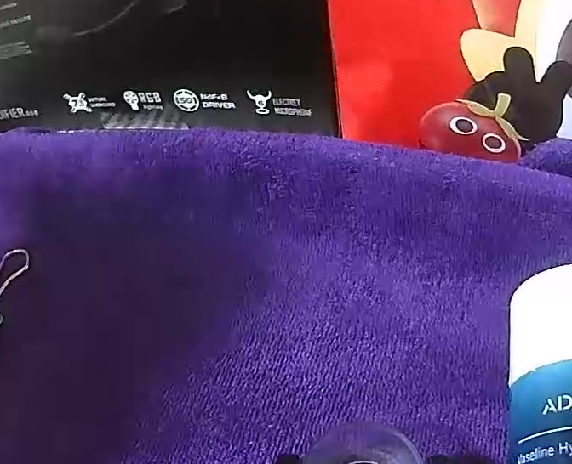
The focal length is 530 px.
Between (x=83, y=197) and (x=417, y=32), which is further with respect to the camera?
(x=83, y=197)

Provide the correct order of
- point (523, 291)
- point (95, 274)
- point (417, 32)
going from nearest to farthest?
1. point (523, 291)
2. point (417, 32)
3. point (95, 274)

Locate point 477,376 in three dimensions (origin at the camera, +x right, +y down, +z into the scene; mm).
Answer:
(51, 38, 128)

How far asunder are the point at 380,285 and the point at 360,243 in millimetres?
14

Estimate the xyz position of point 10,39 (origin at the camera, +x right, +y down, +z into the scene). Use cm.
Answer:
(-13.3, -9.8, 21.5)

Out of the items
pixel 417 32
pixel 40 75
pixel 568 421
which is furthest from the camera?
pixel 40 75

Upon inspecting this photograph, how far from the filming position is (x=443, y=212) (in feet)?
0.463

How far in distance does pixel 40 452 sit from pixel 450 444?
0.119m

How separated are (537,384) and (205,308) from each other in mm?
99

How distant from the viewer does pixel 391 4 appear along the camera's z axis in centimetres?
13.9

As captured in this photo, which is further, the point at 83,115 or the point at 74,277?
the point at 83,115

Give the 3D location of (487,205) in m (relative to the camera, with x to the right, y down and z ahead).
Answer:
(0.054, -0.009, 0.135)

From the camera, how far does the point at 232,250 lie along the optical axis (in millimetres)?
168

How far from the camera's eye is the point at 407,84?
15.5 centimetres

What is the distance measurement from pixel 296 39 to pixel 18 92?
15.6 cm

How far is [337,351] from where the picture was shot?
0.461ft

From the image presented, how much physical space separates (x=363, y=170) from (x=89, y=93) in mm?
151

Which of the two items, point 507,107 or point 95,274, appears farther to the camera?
point 95,274

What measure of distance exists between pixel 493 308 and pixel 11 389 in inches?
6.12

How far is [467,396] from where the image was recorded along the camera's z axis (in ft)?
0.410

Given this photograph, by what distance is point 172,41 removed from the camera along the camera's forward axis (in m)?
0.194

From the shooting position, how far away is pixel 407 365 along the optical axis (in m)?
0.134

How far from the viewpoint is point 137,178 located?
17.5cm
